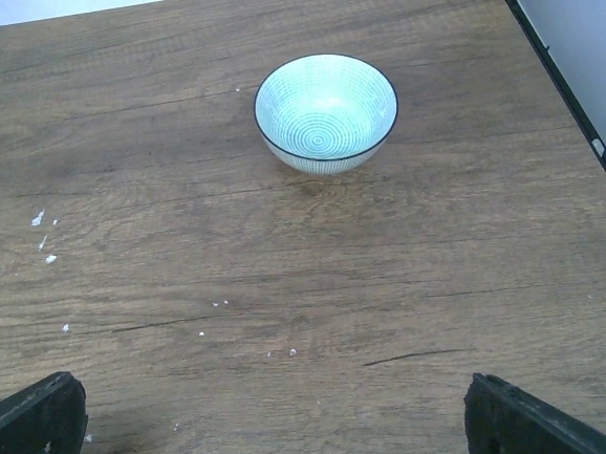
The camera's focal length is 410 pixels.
measured depth of the bowl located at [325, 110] = 37cm
the bowl alignment move from the tool axis = right: 5cm, up: 3cm
